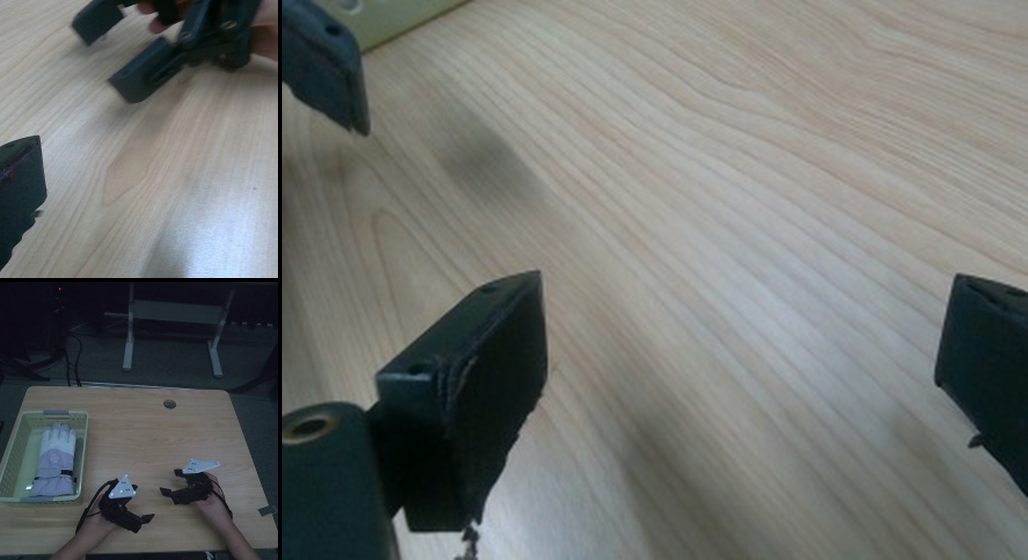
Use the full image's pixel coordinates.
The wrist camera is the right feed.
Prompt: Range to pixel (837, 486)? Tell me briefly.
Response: Maybe 0.105 m.

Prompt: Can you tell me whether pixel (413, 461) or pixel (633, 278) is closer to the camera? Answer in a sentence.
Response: The closer one is pixel (413, 461).

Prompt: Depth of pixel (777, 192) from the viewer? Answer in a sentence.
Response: It's roughly 0.155 m from the lens.

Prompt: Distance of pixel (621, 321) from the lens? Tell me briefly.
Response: Approximately 0.140 m.

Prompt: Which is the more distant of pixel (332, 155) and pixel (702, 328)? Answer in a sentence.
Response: Pixel (332, 155), it's more distant.

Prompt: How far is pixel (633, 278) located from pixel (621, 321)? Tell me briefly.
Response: Close to 0.014 m.

